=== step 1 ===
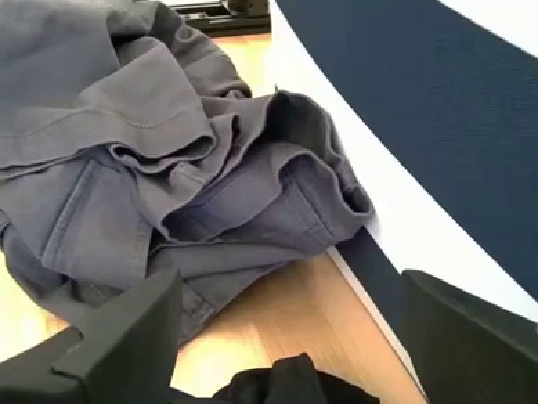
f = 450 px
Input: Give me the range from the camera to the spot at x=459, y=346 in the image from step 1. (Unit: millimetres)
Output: The camera is 81 millimeters from the spot at x=459, y=346 in the image from step 1.
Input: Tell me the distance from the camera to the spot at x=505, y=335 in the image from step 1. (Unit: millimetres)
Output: 71 millimeters or so.
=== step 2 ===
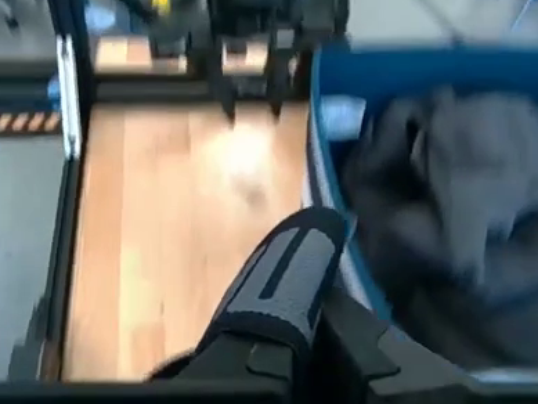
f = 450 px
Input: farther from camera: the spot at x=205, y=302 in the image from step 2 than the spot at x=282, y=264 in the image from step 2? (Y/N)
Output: Y
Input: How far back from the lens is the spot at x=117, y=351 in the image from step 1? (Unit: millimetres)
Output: Approximately 64 millimeters.
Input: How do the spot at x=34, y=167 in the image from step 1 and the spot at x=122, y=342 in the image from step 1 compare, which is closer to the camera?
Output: Looks like the spot at x=122, y=342 in the image from step 1.
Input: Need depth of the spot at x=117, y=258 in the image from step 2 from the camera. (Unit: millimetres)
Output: 508 millimeters or so.
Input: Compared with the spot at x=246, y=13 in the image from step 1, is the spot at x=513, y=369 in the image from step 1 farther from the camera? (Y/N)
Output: N
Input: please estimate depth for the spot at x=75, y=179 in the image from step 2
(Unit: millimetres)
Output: That's 573 millimeters.
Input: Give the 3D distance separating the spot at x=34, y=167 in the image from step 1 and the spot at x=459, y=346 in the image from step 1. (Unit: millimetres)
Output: Best guess: 217 millimeters.
